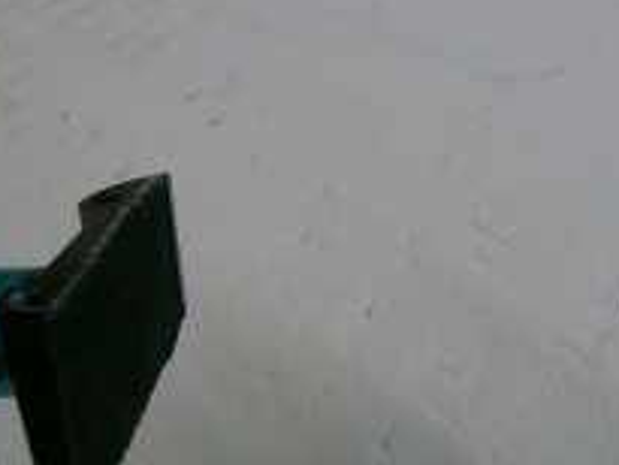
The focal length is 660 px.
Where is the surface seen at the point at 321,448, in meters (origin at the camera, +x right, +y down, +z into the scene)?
(0.003, 0.045, 0.137)

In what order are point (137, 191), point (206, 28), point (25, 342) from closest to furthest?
1. point (25, 342)
2. point (137, 191)
3. point (206, 28)

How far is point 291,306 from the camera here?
0.16 meters

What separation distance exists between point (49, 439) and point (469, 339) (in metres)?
0.10

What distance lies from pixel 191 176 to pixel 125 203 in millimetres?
93

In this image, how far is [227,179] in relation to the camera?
0.19 meters

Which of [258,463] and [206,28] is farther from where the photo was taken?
[206,28]

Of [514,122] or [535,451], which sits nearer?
[535,451]

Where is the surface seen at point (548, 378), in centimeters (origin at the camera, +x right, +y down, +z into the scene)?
(5.6, 3.4, 14.9)

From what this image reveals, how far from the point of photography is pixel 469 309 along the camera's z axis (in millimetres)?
162

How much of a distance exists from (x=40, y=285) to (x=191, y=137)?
125 mm

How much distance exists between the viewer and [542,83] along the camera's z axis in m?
0.23

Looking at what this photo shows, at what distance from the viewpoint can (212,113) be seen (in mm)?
206

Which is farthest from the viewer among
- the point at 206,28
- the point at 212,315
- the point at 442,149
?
the point at 206,28

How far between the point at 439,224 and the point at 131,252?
0.344 feet

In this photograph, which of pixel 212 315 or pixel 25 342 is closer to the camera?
pixel 25 342

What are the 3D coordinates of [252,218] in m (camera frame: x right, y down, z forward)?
(-0.015, -0.004, 0.178)

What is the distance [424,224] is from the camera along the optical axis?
179 millimetres

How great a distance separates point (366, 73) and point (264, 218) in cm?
7.4

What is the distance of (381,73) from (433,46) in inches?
1.06

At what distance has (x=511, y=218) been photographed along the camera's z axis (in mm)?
182

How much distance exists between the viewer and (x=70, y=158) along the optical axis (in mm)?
190

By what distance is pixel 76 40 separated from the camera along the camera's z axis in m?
0.23
